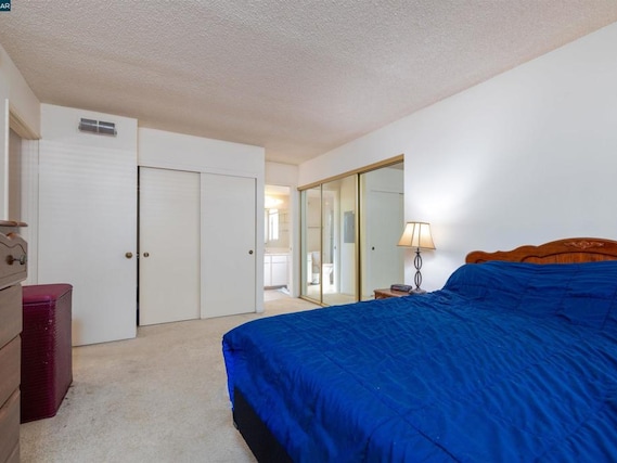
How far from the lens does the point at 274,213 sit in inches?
254

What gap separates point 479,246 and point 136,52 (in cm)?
307

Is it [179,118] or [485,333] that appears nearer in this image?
[485,333]

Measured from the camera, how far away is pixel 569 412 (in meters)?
0.76

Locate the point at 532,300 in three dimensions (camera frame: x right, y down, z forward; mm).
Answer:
(1374, 425, 1751)

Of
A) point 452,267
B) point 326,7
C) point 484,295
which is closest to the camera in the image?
point 326,7

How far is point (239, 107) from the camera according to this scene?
2981mm

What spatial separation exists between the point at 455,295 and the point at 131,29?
286 cm

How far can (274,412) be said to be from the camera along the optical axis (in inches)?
45.3

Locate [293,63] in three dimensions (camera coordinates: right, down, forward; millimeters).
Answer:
(-114, -1280, 2207)

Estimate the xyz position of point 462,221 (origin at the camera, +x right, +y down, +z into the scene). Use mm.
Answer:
(1399, -88, 2608)

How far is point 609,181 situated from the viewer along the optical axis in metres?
1.78

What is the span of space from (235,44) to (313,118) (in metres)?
1.36

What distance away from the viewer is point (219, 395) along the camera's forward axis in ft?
6.78

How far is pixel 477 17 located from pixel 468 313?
177 centimetres

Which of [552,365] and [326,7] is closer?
[552,365]

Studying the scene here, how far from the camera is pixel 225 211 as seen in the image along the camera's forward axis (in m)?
4.08

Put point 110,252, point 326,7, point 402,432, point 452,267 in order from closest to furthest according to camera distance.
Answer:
point 402,432
point 326,7
point 452,267
point 110,252

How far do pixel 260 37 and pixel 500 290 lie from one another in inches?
91.6

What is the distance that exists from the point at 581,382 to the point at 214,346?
283cm

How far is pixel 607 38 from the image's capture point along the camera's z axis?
5.88ft

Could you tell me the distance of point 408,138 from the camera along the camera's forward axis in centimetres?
316

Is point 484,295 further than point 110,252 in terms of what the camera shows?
No
